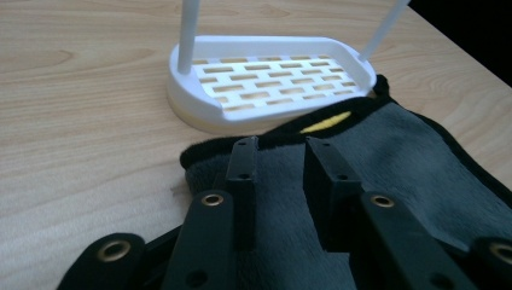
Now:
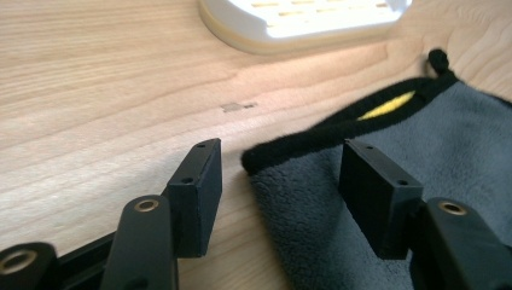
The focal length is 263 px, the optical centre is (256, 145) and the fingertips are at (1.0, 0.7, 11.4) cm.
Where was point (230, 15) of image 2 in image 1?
[189, 102]
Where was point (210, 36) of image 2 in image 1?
[173, 118]
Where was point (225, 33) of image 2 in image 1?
[186, 116]
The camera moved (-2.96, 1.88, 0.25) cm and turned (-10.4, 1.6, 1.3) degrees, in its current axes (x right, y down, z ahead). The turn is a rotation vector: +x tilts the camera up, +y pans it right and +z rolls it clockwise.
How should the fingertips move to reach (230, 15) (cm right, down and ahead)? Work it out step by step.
Match in image 1: (189, 102)
Lens distortion: small
With the camera's turn undone = (189, 102) rotated by (10.4, -1.6, -1.3) degrees = (176, 52)
Disparity in x = 176 - 230 = -54 px
Pixels from centre = 176 - 256 = -80 px
Depth = (focal length * move right - pixels from centre * move ahead) / disparity = (263 * (-2.96) - (-80) * 0.25) / (-54) = (-778.48 - (-20)) / (-54) = -758.48 / (-54) = 14.0 cm
Right of the camera = (x - centre x) * depth / focal length = (230 - 256) * 14.0 / 263 = -1.4 cm
Down from the camera = (y - centre y) * depth / focal length = (15 - 145) * 14.0 / 263 = -6.9 cm
Offset = (right, down, depth) - fingertips = (-1.4, -6.9, 14.0) - (1.0, 0.7, 11.4) = (-2.4, -7.6, 2.6) cm
Between the fingers? no
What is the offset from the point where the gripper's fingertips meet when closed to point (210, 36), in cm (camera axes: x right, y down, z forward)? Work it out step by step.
Match in image 1: (173, 118)
Lens distortion: small
With the camera's turn undone = (173, 118) rotated by (10.4, -1.6, -1.3) degrees = (161, 70)
Disparity in x = 161 - 210 = -49 px
Pixels from centre = 161 - 256 = -95 px
Depth = (focal length * move right - pixels from centre * move ahead) / disparity = (263 * (-2.96) - (-95) * 0.25) / (-49) = (-778.48 - (-23.75)) / (-49) = -754.73 / (-49) = 15.4 cm
Right of the camera = (x - centre x) * depth / focal length = (210 - 256) * 15.4 / 263 = -2.7 cm
Down from the camera = (y - centre y) * depth / focal length = (36 - 145) * 15.4 / 263 = -6.4 cm
Offset = (right, down, depth) - fingertips = (-2.7, -6.4, 15.4) - (1.0, 0.7, 11.4) = (-3.7, -7.1, 4.0) cm
Between the fingers? no
